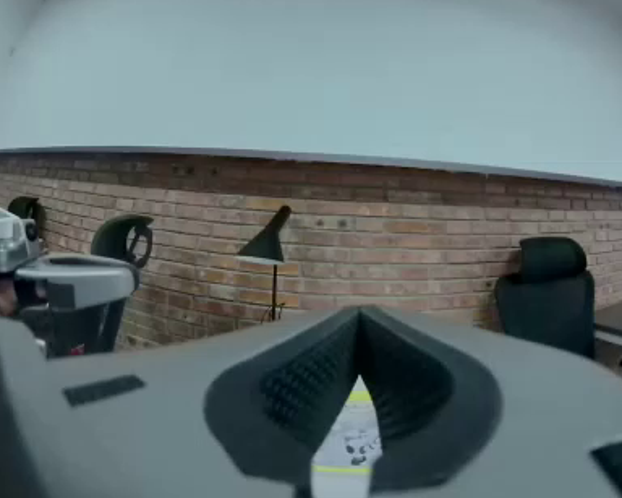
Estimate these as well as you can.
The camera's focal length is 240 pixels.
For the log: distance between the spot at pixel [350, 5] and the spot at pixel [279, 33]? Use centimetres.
Roughly 35.7 cm.
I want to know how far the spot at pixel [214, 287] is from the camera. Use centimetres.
About 98.2 cm.
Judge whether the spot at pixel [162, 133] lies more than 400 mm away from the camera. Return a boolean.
true
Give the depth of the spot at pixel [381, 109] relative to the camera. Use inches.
The depth is 29.4 in.
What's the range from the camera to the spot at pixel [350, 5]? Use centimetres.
Estimated at 72.6 cm.
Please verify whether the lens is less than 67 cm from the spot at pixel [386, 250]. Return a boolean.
false
